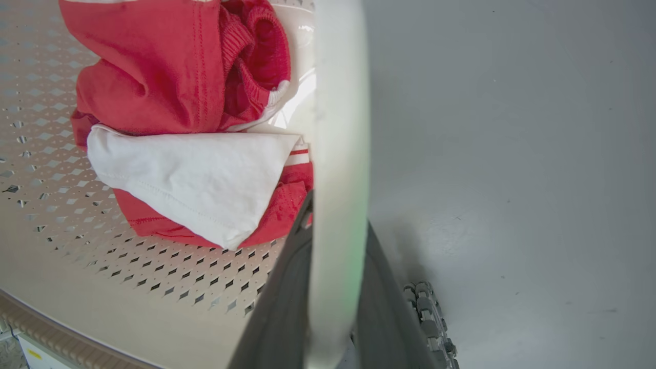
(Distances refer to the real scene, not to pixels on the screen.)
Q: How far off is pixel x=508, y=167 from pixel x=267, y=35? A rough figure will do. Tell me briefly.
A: Roughly 39 centimetres in a straight line.
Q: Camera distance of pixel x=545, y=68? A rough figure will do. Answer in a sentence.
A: Its depth is about 34 centimetres.
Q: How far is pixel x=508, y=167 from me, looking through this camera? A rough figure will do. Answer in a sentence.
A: That's 39 centimetres.
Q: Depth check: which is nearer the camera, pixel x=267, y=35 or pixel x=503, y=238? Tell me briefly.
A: Pixel x=267, y=35, it seems.
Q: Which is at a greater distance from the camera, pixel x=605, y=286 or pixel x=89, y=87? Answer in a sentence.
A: It would be pixel x=605, y=286.
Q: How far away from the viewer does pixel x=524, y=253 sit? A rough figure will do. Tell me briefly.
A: Around 42 centimetres.
